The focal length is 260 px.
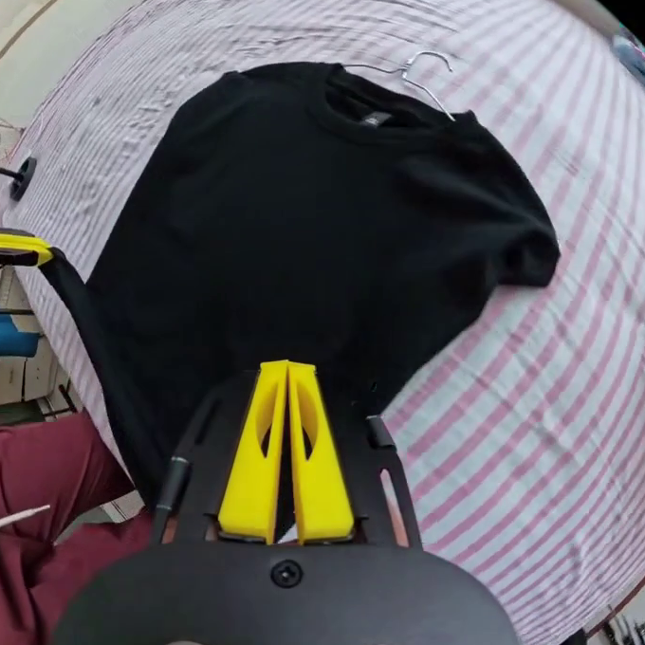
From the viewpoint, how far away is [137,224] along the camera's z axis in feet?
1.175

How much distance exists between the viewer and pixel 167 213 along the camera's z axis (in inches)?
13.51

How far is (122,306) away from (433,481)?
506 mm

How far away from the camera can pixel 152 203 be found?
1.149 ft

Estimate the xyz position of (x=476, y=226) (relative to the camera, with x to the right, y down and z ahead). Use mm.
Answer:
(168, -108, 260)

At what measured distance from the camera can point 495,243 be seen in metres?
0.252

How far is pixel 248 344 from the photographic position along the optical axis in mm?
304

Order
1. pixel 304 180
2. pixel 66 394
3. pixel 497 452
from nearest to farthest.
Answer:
pixel 497 452 → pixel 304 180 → pixel 66 394

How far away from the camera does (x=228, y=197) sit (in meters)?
0.322

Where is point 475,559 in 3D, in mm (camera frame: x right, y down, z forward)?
(213, 287, 222)

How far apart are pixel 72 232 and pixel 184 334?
46.7 centimetres

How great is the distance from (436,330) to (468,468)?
0.518ft

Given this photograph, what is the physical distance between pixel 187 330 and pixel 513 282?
15.75 inches

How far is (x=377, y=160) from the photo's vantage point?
0.291 metres

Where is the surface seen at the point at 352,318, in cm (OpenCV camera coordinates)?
(3.2, -0.5, 28.2)

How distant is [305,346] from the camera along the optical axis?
11.38 inches

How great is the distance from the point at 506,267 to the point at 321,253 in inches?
8.12

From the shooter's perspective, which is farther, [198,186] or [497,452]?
[198,186]

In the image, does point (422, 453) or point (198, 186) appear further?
point (198, 186)

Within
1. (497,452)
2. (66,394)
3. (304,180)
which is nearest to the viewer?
(497,452)

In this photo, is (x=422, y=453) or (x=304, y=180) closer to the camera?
(x=422, y=453)

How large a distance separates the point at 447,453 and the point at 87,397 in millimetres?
603

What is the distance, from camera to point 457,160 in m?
0.271
